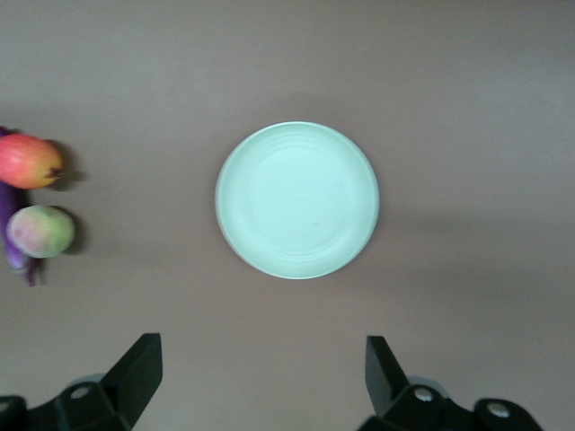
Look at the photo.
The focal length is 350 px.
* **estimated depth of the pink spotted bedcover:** pink spotted bedcover not found
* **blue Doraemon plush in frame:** NO
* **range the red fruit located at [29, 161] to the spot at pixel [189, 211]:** 22.1 centimeters
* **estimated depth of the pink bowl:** no pink bowl in view
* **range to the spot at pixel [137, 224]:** 54.5 centimeters
